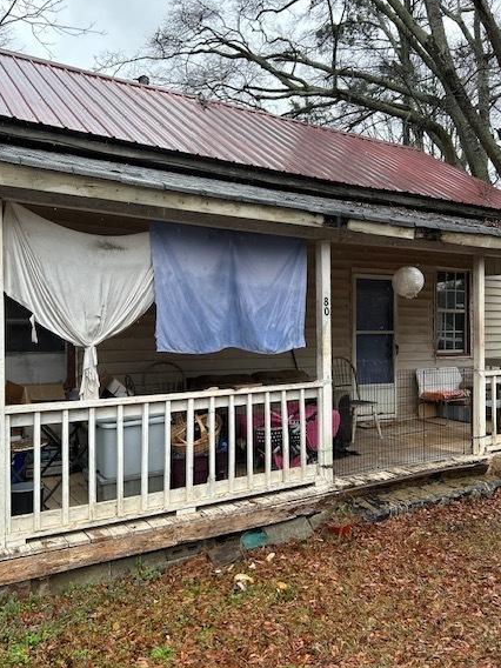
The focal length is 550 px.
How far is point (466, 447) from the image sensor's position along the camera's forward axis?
257 inches

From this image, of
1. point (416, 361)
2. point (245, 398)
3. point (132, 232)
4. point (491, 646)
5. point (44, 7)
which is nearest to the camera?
point (491, 646)

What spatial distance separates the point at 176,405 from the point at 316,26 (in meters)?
17.0

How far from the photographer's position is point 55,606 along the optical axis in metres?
3.55

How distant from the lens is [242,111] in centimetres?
845

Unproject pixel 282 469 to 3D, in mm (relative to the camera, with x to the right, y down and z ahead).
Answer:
(284, 1195, 4788)

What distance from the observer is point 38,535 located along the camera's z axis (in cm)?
362

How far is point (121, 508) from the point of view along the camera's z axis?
397cm

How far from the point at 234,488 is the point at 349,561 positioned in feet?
3.60

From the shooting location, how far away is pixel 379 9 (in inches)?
613

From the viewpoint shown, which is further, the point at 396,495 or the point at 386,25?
the point at 386,25

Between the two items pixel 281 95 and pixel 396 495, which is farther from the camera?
pixel 281 95

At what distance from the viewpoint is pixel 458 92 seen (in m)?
13.0

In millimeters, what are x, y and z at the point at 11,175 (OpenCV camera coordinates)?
(-1469, -970, 3323)

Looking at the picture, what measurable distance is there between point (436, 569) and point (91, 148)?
470cm

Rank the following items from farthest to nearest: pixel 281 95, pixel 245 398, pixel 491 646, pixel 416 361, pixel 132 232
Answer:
pixel 281 95 → pixel 416 361 → pixel 132 232 → pixel 245 398 → pixel 491 646

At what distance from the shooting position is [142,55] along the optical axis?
54.7ft

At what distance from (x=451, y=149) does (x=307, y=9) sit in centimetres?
647

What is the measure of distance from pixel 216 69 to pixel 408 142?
830cm

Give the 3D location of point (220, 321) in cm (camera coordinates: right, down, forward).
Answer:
(-25, -10, 449)

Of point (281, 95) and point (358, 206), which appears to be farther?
point (281, 95)

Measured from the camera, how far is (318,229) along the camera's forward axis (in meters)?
4.86

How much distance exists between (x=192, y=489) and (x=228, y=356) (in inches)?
108
